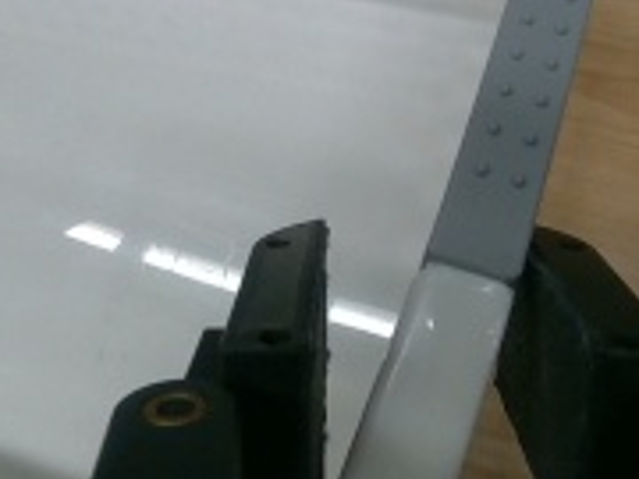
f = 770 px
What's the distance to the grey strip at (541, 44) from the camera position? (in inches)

It's roughly 4.0 in from the lens.

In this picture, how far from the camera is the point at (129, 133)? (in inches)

Estimated at 8.1 in.

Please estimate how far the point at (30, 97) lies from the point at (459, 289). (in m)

approx 0.167 m

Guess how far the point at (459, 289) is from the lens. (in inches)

3.4 in or so.

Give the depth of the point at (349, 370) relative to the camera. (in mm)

Close to 166 mm.

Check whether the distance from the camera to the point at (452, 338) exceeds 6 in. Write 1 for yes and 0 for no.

0

